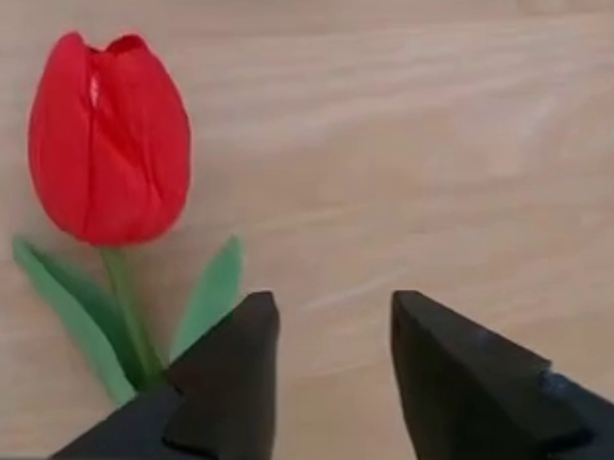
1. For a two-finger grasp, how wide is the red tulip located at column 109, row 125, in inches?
Around 1.3 in.
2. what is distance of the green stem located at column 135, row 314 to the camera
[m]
Around 0.164 m.
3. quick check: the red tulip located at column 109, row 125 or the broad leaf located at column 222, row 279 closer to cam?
The red tulip.
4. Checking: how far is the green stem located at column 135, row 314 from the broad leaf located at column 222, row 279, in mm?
Around 24 mm.
